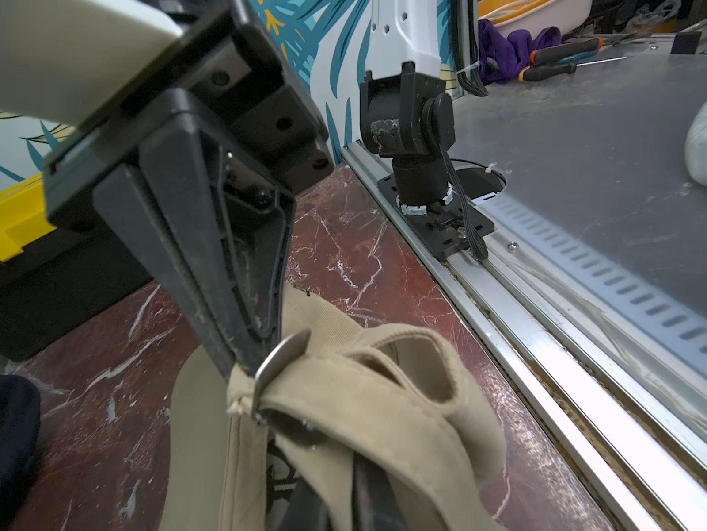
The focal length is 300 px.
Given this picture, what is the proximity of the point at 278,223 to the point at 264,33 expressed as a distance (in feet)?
0.209

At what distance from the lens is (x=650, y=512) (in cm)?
16.3

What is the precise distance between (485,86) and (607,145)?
0.346 m

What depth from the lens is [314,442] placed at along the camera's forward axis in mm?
72

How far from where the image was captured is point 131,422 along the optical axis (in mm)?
287

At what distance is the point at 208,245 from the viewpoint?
0.091 meters

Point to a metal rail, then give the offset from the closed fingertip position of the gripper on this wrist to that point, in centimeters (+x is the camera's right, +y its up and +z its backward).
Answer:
(560, 359), offset (15.3, -1.4, -12.7)

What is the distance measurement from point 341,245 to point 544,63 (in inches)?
20.16

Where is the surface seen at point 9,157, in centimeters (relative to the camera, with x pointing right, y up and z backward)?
(-60.6, 17.8, -49.5)

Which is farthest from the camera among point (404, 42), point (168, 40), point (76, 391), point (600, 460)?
point (76, 391)

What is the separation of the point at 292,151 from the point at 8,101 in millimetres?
89

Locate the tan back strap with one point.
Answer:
(376, 391)

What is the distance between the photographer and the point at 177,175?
3.56 inches

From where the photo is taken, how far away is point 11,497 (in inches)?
9.64

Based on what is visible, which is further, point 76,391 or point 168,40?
point 76,391

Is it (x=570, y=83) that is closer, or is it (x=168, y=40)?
(x=168, y=40)

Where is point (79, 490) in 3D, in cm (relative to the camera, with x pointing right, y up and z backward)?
(-24.1, -18.5, -25.0)

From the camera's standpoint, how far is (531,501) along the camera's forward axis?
0.174 metres

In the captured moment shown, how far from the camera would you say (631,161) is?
1.126ft
